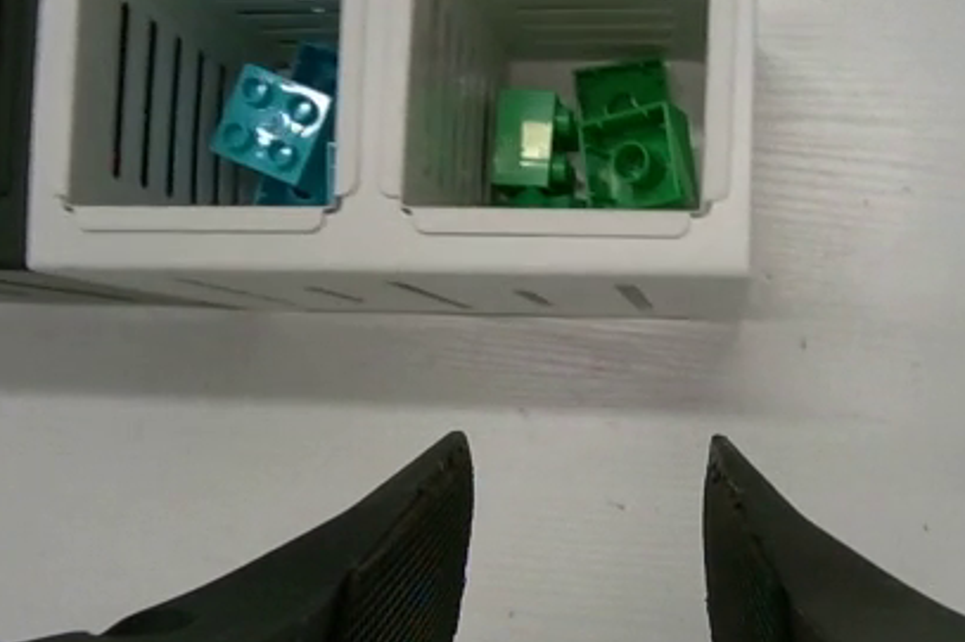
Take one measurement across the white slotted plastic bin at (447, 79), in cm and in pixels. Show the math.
Real span: about 18.6 cm
Endpoints: (39, 73), (753, 85)
Apparent span = sqrt((753 - 39)^2 + (85 - 73)^2) = 714 px
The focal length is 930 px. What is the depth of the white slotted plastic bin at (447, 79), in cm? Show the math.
Distance = focal length * real span / apparent span = 930 * 18.6 / 714 = 24.2 cm
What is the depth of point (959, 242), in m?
0.340
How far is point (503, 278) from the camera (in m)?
0.235
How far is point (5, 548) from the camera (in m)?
0.380
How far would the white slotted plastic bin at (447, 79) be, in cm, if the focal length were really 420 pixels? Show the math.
Distance = focal length * real span / apparent span = 420 * 18.6 / 714 = 10.9 cm
